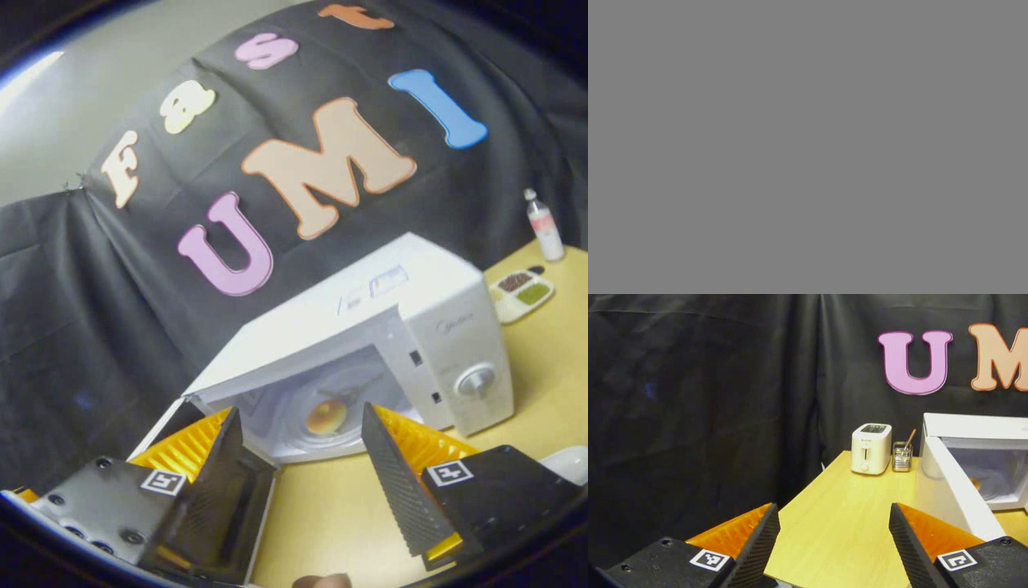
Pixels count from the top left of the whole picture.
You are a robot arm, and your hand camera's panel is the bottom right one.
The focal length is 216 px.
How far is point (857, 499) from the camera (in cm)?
57.8
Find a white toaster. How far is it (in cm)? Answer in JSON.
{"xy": [871, 448], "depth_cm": 69.9}
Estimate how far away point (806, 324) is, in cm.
88.5
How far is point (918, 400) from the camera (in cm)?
86.2
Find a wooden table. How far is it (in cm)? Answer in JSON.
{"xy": [836, 530], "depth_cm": 44.0}
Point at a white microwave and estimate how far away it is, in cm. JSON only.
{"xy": [992, 435], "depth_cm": 39.9}
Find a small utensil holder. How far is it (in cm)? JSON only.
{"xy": [903, 456], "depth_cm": 74.7}
